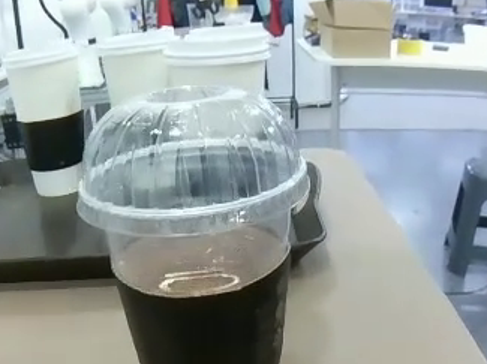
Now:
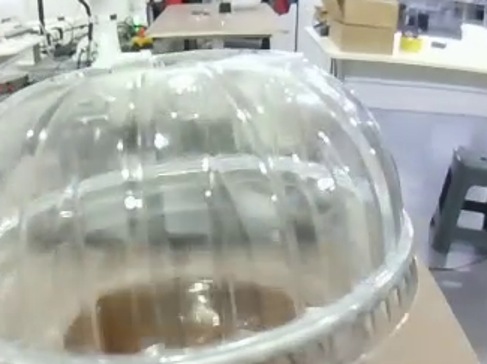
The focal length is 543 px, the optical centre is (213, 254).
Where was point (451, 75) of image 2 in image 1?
[457, 77]
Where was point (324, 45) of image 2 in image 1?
[316, 54]
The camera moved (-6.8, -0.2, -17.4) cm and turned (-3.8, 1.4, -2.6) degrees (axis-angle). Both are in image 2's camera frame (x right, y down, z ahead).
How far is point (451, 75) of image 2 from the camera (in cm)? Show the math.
Match in image 1: (457, 77)
Lens distortion: too large to triangulate
Depth ≈ 166.2 cm
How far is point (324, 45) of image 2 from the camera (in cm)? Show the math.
Match in image 1: (316, 54)
Lens distortion: too large to triangulate
Depth ≈ 174.0 cm
